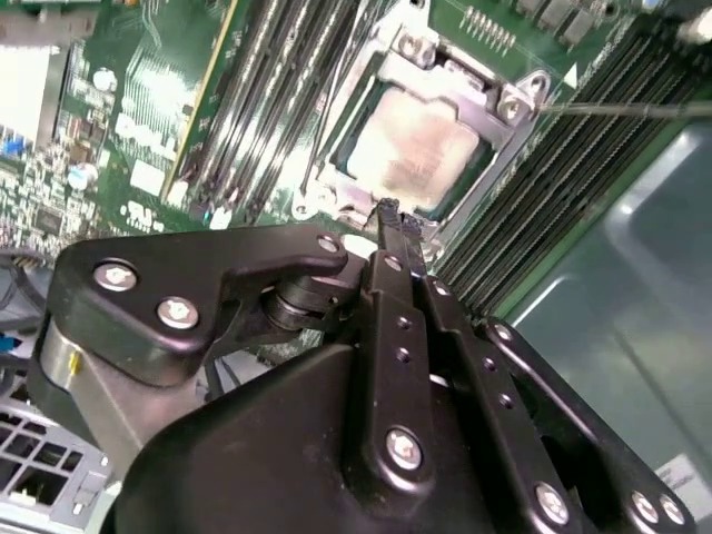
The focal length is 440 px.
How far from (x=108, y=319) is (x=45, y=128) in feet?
0.523

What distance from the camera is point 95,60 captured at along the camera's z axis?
17.0cm

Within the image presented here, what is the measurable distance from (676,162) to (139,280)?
20.4 cm

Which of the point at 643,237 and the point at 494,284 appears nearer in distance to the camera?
the point at 643,237

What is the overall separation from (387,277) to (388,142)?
82 millimetres

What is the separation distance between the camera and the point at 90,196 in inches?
7.89

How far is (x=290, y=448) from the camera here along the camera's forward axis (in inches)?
2.46

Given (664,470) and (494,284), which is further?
(494,284)

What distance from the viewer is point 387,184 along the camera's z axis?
185 mm

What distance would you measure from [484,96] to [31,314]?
0.790ft

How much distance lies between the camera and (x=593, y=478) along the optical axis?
0.086 m

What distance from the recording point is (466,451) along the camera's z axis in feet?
0.256

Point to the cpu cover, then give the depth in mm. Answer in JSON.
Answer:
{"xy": [512, 106], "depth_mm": 171}

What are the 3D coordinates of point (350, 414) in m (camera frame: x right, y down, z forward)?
(-0.001, 0.024, 0.071)

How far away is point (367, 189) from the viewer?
188 millimetres

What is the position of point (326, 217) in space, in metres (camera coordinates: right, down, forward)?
(-0.013, -0.022, 0.202)

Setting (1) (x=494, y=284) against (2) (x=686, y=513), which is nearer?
(2) (x=686, y=513)

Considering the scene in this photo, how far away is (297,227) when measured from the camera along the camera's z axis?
11.4 centimetres
